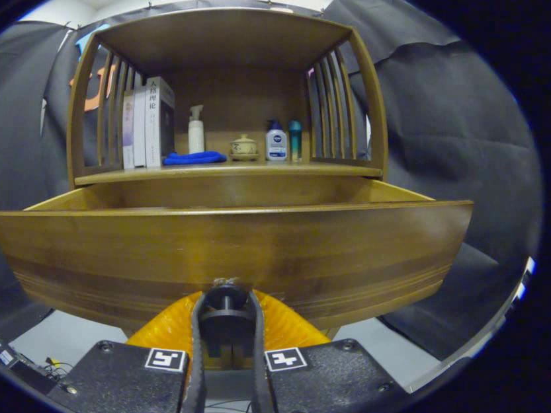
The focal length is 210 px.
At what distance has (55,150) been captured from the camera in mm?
564

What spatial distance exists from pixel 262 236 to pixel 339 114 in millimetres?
445

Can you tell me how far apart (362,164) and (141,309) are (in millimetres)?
425

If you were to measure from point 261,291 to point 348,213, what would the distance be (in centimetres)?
8.3

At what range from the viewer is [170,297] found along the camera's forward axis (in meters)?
0.12

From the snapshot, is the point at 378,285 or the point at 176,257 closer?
the point at 176,257

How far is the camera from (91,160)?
66.2 centimetres

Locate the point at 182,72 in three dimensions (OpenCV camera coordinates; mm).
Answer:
(-262, -496, 493)

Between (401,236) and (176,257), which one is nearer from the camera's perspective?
(176,257)

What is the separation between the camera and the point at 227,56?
44.3 cm

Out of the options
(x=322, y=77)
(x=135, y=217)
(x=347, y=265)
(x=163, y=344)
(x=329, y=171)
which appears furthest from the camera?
(x=322, y=77)

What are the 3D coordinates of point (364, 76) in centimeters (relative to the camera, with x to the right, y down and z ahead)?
(19.2, -28.4, 30.8)

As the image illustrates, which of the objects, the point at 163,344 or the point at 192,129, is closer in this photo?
the point at 163,344

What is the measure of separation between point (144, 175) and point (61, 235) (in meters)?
0.18

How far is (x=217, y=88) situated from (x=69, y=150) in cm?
48.3

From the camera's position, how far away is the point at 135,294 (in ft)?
0.38

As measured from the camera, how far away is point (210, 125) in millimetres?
569

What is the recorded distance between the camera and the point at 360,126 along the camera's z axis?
964mm

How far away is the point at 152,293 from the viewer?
0.393ft

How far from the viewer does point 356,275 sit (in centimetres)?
15.1

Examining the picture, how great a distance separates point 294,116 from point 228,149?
241 mm

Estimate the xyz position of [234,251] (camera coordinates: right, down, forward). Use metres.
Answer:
(-0.024, 0.031, 0.125)

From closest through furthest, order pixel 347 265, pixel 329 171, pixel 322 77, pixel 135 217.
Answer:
pixel 135 217 → pixel 347 265 → pixel 329 171 → pixel 322 77
